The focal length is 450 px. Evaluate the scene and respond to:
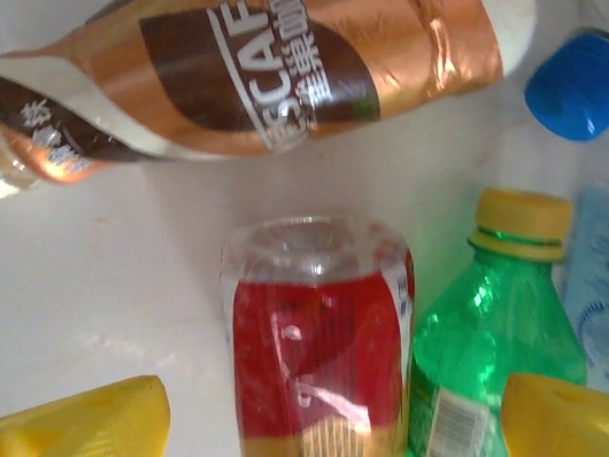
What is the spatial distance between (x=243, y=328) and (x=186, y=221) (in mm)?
57

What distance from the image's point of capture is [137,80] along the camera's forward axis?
0.11 m

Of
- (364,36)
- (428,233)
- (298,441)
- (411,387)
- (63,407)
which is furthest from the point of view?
(428,233)

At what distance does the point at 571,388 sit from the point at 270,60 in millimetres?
91

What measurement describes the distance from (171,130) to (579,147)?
159mm

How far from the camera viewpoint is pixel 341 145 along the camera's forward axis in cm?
16.4

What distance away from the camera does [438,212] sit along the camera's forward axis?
0.18 m

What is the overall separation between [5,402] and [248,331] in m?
0.11

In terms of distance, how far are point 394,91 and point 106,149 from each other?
0.08 metres

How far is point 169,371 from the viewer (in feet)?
0.58

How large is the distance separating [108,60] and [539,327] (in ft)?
0.48

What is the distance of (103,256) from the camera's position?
0.16m

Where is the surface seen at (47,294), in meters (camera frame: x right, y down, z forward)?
(-0.090, 0.023, 0.163)

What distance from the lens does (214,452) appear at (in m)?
0.19

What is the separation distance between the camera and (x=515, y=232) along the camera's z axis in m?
0.14

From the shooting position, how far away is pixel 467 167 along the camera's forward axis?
0.570 ft

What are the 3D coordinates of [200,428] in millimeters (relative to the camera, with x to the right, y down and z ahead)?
(-42, 82, 185)

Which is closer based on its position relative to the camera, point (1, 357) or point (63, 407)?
point (63, 407)

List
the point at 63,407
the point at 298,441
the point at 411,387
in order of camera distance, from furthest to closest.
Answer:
the point at 411,387 > the point at 298,441 > the point at 63,407

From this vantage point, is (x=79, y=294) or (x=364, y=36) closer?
(x=364, y=36)

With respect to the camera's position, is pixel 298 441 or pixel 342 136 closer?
pixel 298 441

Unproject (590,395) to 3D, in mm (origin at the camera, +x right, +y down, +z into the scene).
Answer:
(50, 29, 76)

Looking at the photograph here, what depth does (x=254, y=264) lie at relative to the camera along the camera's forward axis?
12.3cm
